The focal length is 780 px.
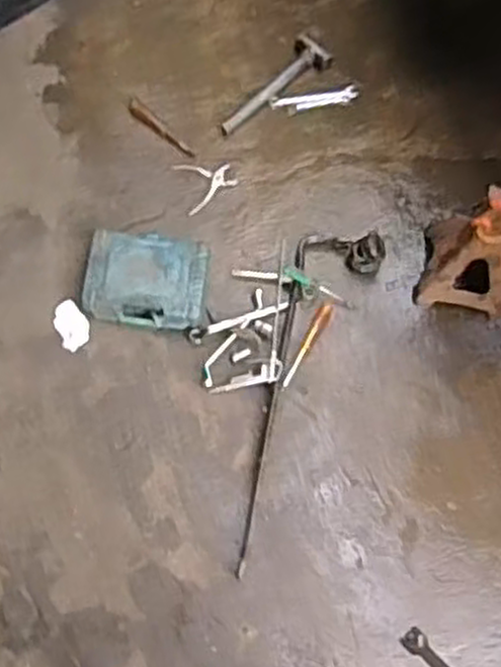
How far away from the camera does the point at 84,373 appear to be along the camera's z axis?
59.42 inches

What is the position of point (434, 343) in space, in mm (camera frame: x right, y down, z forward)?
(361, 28, 1570)

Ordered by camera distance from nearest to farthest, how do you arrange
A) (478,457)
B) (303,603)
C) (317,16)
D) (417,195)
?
(303,603) < (478,457) < (417,195) < (317,16)

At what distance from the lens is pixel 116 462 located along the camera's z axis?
4.727 feet

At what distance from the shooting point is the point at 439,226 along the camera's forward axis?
5.289 feet

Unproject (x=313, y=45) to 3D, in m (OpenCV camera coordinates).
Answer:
(0.129, -0.586, 1.798)

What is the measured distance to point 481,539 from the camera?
1402 mm

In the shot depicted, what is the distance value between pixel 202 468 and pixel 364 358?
0.39 meters

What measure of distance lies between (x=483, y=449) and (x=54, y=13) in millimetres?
1321

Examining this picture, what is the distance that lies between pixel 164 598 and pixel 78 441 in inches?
13.48

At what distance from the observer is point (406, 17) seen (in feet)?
6.07

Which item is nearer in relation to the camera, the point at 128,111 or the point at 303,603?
the point at 303,603

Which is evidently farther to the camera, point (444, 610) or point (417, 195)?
point (417, 195)

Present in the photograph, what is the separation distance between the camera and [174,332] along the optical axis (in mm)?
1539

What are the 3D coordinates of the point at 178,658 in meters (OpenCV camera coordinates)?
(-0.127, 0.575, 1.293)

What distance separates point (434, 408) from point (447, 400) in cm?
3.1

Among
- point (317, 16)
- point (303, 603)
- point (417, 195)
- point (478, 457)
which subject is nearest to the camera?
point (303, 603)

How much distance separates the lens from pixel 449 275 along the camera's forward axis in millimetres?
1575

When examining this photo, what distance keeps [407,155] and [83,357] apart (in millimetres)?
800

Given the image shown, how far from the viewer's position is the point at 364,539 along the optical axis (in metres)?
1.41

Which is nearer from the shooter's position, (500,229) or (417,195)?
(500,229)

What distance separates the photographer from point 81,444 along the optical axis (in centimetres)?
145.2

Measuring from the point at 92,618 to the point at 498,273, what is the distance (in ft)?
3.27
